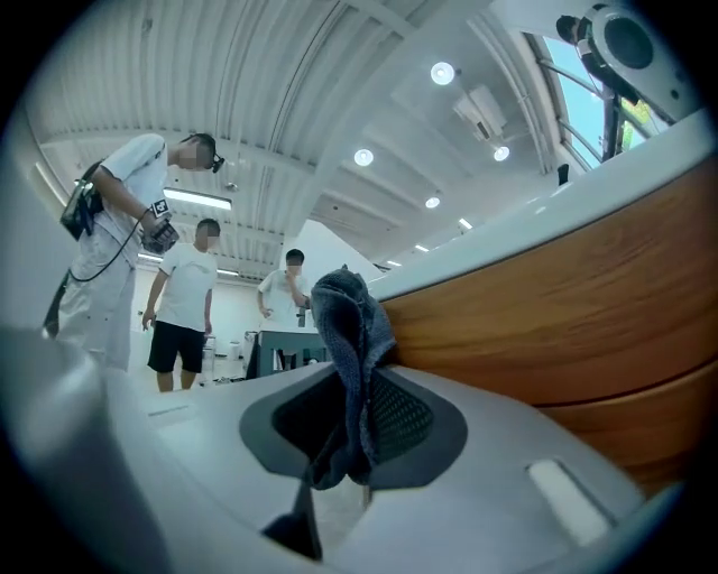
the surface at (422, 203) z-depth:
7.0 metres
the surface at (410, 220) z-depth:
8.1 metres
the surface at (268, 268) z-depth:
4.9 metres
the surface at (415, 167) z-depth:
5.3 metres
